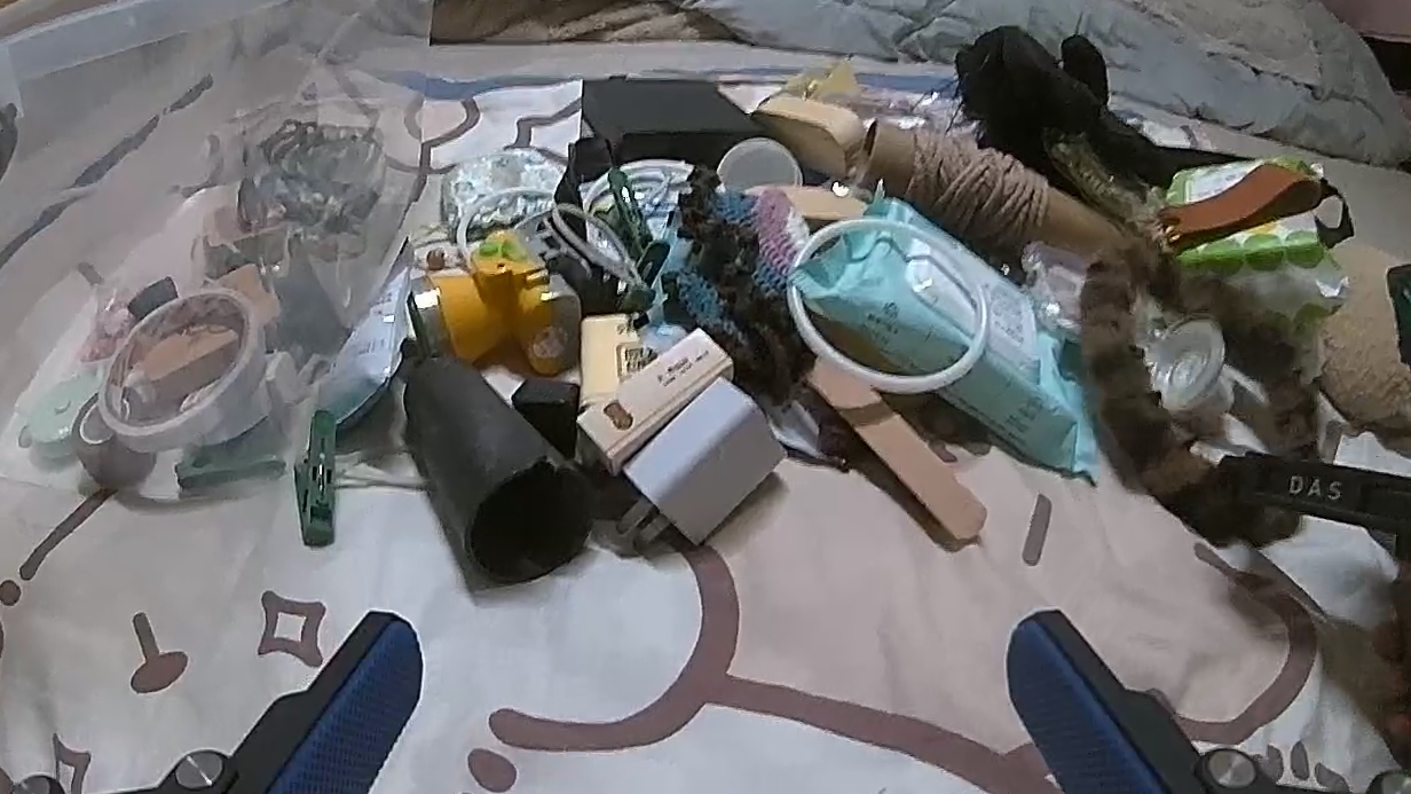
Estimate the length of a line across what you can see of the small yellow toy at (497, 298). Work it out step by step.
Actual span ≈ 5.6 cm
Opposite edges: (487, 356), (509, 232)
Span in the image = sqrt((509 - 487)^2 + (356 - 232)^2) = 126 px
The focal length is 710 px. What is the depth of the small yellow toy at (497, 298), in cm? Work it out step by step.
Depth = focal length * actual span / span in the image = 710 * 5.6 / 126 = 31.6 cm
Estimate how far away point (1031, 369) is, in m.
0.267
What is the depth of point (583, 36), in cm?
76.6
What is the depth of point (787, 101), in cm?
41.1
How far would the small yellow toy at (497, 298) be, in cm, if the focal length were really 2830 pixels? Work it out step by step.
Depth = focal length * actual span / span in the image = 2830 * 5.6 / 126 = 125.8 cm
